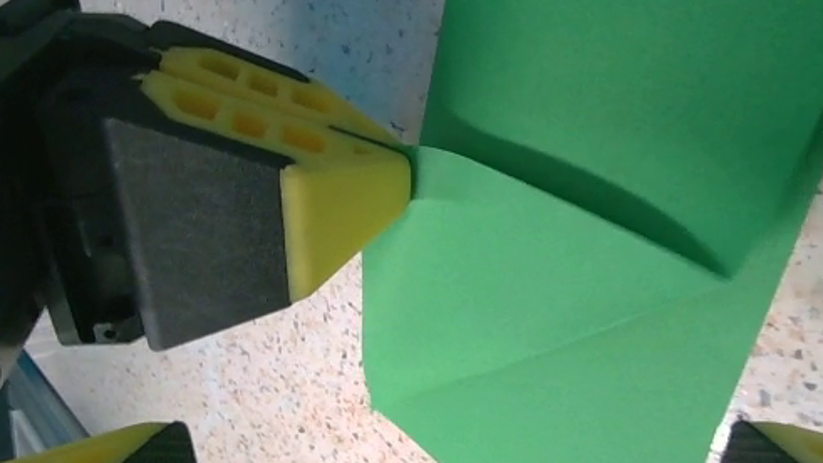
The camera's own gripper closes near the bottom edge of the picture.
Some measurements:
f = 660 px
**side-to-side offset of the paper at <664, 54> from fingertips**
Right 4.1 cm

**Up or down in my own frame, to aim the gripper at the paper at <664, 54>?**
Up

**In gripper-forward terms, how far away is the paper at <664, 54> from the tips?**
6.2 cm

